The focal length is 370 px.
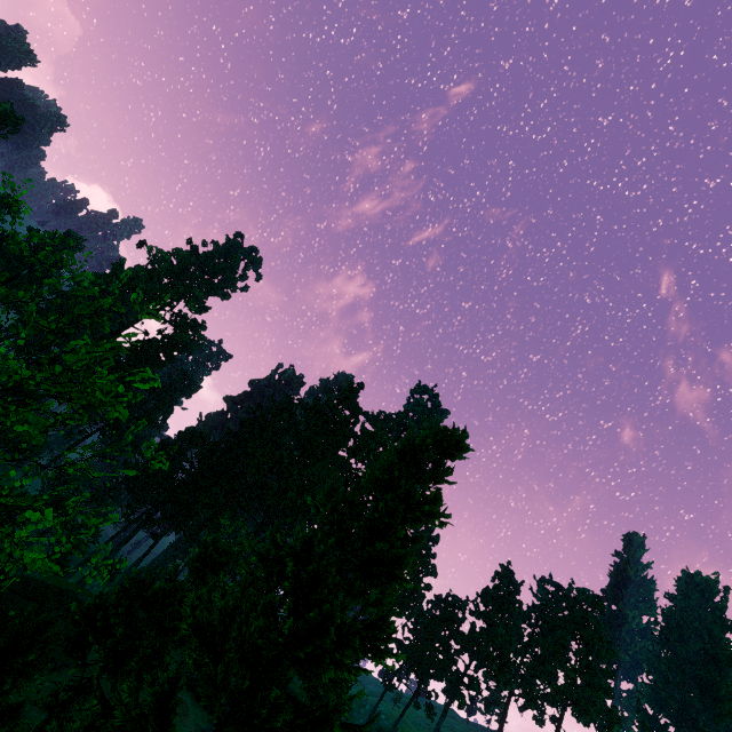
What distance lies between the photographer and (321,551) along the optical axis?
1324 cm

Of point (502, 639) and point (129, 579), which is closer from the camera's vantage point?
point (129, 579)

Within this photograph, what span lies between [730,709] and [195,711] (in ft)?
271

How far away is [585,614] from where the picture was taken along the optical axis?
56.4 metres

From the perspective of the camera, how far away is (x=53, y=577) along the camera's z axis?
91.8 ft

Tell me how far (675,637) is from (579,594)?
3254 cm

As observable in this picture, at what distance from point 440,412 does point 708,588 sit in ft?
220

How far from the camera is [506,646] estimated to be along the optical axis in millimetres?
51906

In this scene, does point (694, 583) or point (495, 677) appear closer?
point (495, 677)

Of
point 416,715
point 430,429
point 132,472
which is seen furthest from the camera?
point 416,715

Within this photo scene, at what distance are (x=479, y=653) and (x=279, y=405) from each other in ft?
154

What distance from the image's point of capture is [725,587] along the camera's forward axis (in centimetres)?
7269

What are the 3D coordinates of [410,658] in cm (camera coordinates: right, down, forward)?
(684, 4541, 5688)

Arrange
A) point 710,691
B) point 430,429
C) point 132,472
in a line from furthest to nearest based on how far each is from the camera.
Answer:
1. point 710,691
2. point 430,429
3. point 132,472

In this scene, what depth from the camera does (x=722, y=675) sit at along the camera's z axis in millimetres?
63594

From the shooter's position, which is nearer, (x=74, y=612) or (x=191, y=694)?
(x=74, y=612)

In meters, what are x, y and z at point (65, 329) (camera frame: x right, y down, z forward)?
(-7.97, -0.96, 9.71)

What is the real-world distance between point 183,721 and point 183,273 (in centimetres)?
6317

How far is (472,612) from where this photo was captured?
55.5 m

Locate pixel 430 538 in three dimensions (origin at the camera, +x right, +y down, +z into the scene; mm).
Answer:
(11410, 30394, 64625)

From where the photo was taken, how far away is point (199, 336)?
6606 centimetres

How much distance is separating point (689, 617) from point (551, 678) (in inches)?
1702

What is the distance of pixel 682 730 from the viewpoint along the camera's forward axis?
6328 centimetres
